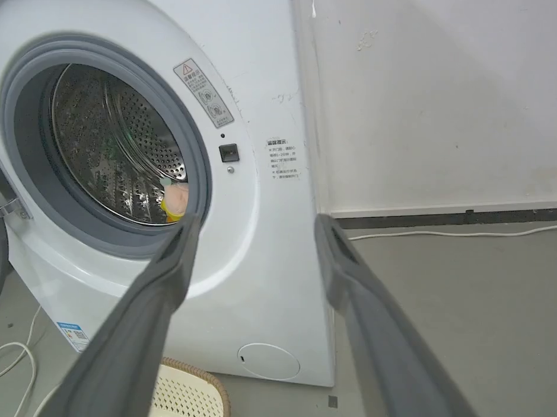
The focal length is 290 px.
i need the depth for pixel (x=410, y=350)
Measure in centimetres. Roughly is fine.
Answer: It's roughly 7 centimetres from the lens.
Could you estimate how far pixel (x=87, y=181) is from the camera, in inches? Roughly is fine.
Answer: 21 inches.
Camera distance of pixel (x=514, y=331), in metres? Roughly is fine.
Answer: Pixel (x=514, y=331) sits about 0.61 metres away.
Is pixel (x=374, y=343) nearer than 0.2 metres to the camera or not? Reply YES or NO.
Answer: YES
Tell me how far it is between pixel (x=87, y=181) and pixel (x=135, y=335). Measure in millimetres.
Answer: Straight line: 580 millimetres.
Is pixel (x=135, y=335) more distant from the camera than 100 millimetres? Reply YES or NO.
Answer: NO
